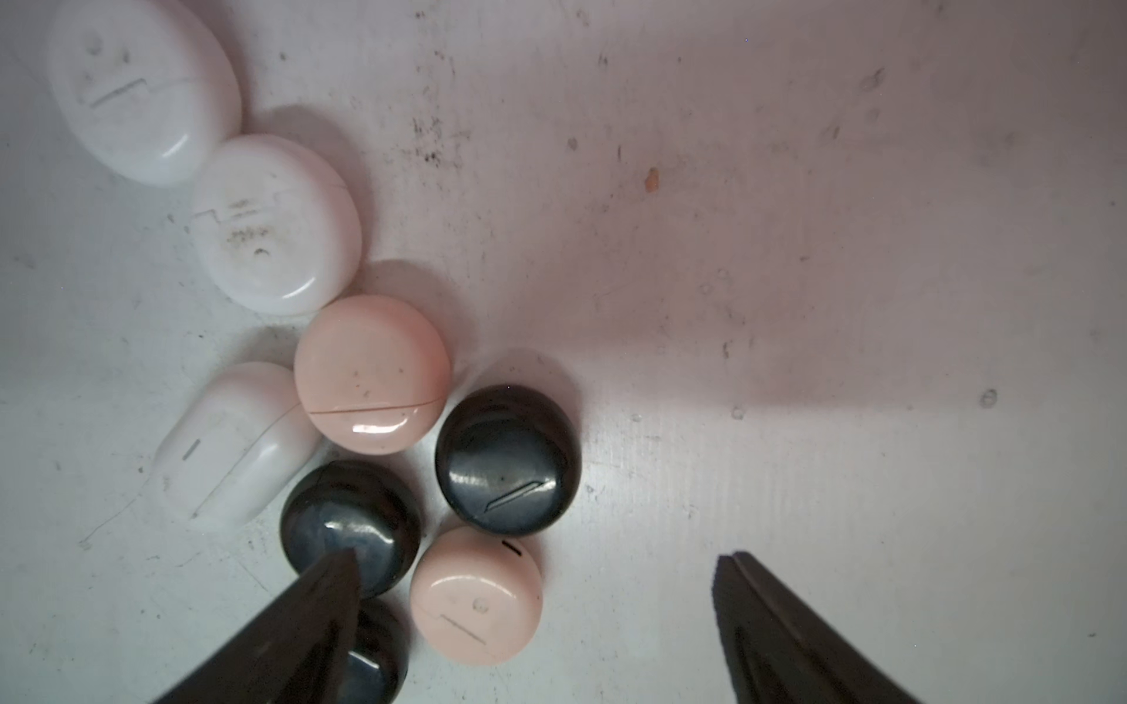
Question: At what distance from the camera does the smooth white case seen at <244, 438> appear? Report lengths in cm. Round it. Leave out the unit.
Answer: 13

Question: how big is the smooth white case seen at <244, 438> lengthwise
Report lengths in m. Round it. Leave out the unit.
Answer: 0.06

